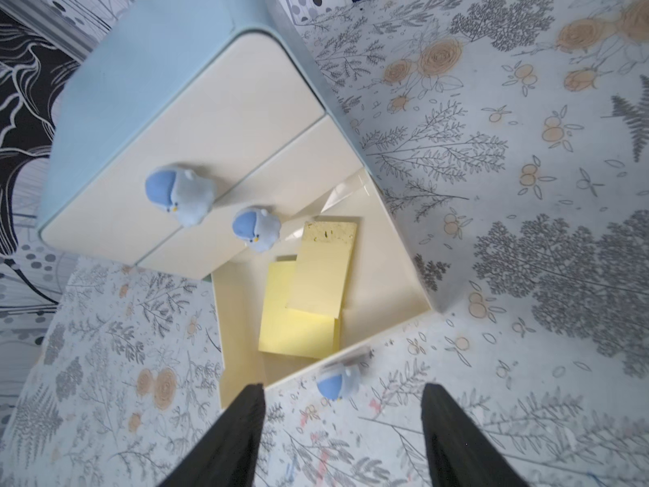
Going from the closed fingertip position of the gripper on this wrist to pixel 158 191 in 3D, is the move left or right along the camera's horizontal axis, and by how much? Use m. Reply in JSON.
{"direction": "left", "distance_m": 0.088}

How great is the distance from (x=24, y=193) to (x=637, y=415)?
812mm

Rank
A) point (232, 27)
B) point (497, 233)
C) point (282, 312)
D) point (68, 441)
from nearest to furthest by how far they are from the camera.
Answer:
point (232, 27) → point (497, 233) → point (282, 312) → point (68, 441)

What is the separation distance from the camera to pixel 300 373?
0.186 metres

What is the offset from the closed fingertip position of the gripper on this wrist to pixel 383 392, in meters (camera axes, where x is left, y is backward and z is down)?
(-0.037, -0.105, 0.052)

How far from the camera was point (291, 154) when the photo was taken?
0.166m

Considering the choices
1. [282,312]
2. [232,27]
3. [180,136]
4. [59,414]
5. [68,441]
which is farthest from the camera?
[59,414]

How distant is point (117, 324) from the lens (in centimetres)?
40.1

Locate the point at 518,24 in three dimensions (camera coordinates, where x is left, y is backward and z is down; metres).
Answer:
(-0.169, -0.224, -0.177)

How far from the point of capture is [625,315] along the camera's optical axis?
0.145 meters

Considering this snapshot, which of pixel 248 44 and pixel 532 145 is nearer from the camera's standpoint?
pixel 248 44

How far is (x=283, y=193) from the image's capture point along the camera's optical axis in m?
0.191

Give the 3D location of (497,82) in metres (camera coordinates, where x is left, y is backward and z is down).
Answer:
(-0.147, -0.220, -0.127)

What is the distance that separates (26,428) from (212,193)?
0.562 metres

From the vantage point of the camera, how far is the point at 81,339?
1.442ft

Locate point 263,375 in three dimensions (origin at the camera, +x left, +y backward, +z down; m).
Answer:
(0.053, -0.244, 0.108)

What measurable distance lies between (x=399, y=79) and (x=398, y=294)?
0.202 metres

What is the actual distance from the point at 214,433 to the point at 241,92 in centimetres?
12.4

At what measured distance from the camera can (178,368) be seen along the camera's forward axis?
31.7 cm

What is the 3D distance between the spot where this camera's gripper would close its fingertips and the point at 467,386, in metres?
0.124

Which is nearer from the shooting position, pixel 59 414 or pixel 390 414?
pixel 390 414

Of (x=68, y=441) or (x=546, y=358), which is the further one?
(x=68, y=441)

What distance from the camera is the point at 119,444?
0.331 metres

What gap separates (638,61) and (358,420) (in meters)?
0.309

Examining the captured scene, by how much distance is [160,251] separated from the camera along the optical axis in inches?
7.92

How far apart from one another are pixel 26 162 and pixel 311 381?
2.090ft

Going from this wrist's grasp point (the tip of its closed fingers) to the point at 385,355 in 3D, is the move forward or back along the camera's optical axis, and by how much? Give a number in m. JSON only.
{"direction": "forward", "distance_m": 0.113}
